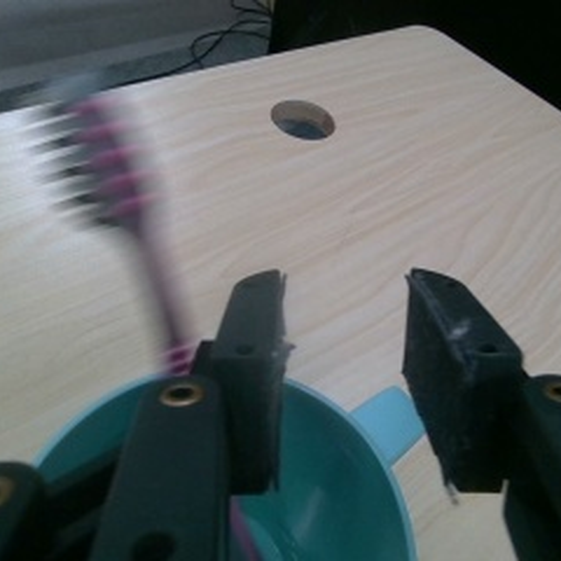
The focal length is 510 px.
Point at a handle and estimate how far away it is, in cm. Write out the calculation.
Location: (389, 419)
Opposite edges: (374, 398), (410, 446)
Apparent size = sqrt((410 - 374)^2 + (446 - 398)^2) = 60 px
True size ≈ 1.6 cm
Distance from the camera = focal length * true size / apparent size = 510 * 1.6 / 60 = 13.6 cm
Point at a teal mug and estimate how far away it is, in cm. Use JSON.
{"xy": [333, 515], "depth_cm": 15.0}
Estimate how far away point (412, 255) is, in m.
0.315
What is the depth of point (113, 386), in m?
0.222
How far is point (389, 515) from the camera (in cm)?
11.9
